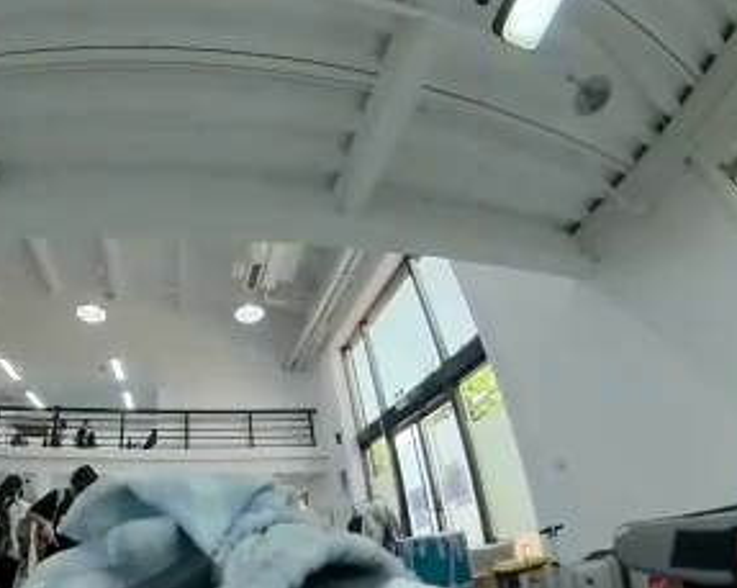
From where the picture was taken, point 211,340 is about 7.05m away.
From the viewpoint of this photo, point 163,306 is 6.85m away.
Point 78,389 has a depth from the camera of 5.43m.
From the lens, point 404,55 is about 1.57m away.
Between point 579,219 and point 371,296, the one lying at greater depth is point 371,296.
